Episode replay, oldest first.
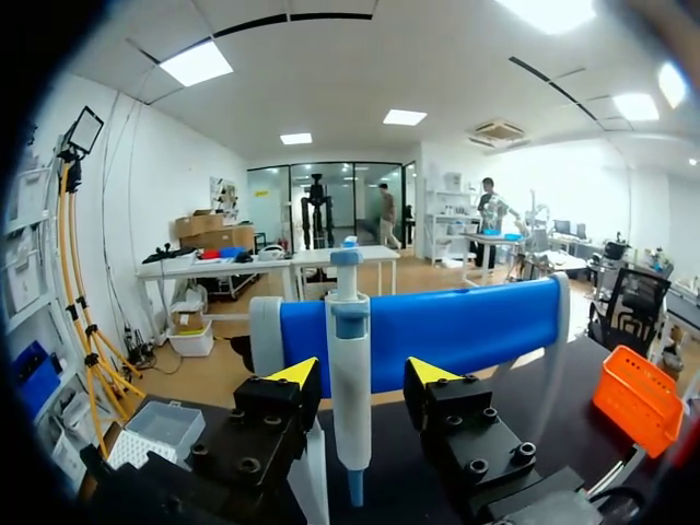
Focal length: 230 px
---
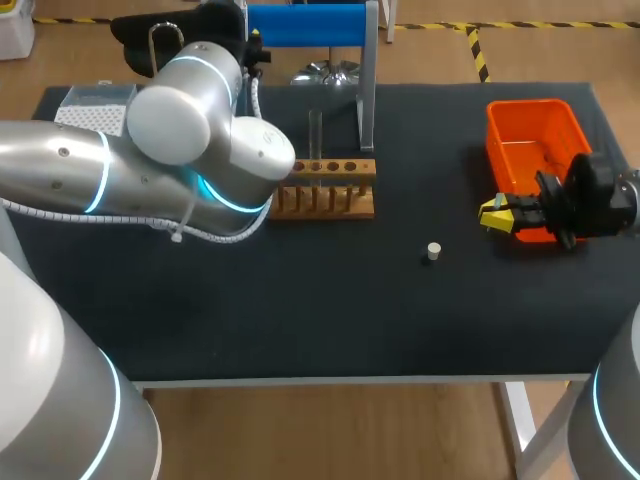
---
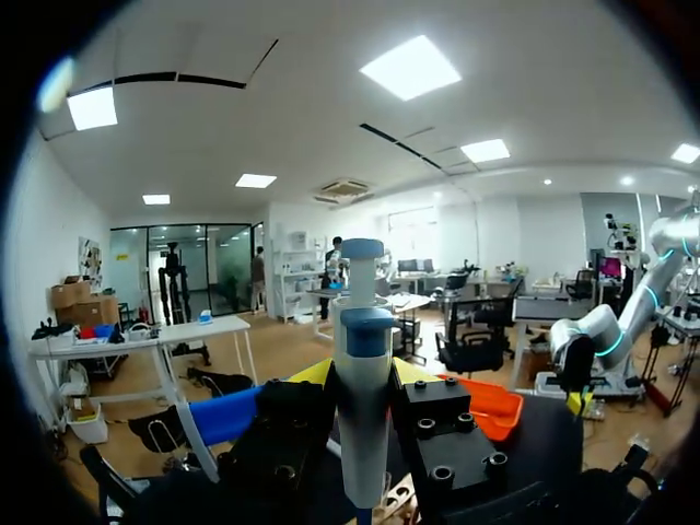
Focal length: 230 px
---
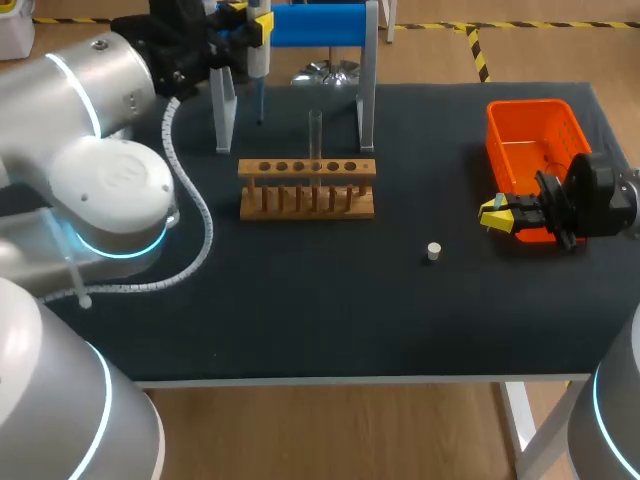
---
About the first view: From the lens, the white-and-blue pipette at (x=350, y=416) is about 12 centimetres away.
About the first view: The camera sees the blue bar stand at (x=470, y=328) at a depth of 16 centimetres.
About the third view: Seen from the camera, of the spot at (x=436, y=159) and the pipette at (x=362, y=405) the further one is the spot at (x=436, y=159).
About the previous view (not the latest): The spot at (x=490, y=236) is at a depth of 457 centimetres.
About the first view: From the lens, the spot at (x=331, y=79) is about 189 centimetres away.
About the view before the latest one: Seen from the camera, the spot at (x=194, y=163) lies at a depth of 223 centimetres.
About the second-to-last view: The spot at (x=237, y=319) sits 182 centimetres from the camera.
